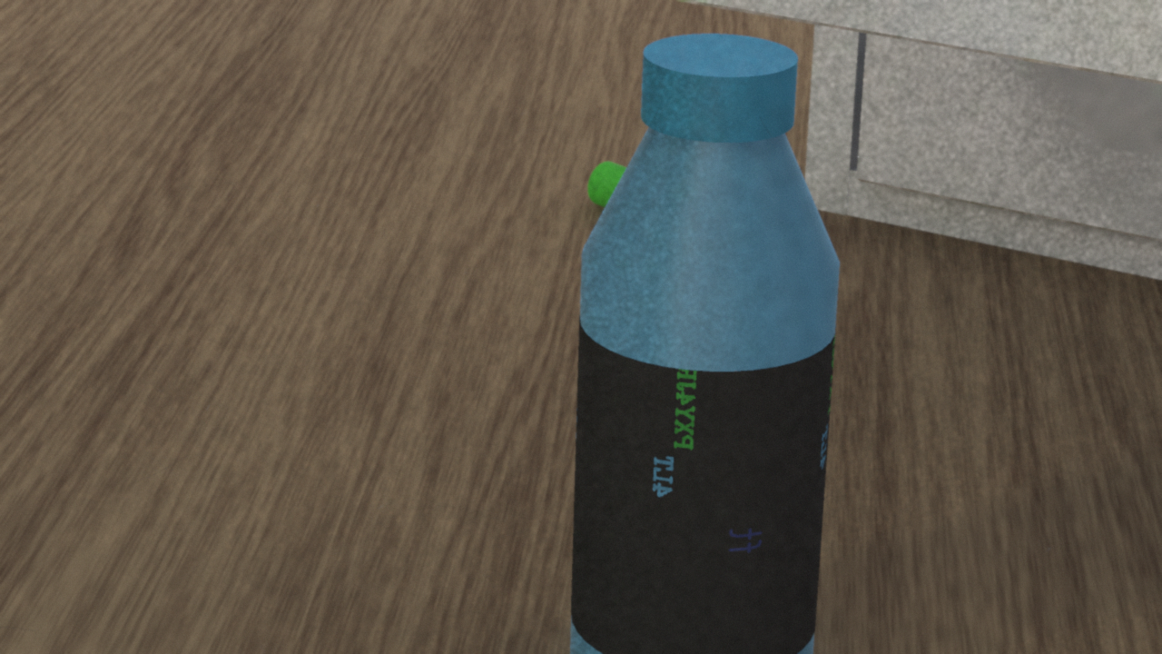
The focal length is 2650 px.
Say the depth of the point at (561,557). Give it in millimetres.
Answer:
616 mm
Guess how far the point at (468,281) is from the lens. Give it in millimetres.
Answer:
780 mm
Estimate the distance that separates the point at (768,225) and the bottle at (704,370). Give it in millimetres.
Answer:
30 mm
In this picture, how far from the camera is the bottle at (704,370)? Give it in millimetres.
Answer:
511 mm
